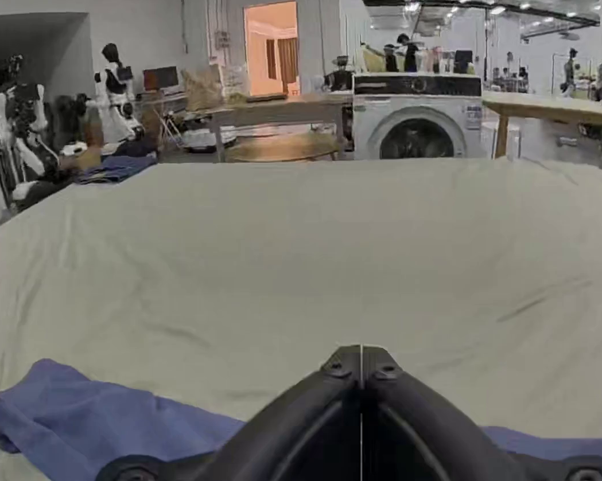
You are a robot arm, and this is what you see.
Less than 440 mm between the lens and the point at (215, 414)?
Yes

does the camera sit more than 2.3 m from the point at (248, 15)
Yes

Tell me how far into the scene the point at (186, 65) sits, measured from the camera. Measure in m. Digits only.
5.543

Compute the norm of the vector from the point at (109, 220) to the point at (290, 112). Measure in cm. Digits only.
109.5

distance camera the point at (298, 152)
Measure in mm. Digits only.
1778

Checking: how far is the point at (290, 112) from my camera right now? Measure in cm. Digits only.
156.5

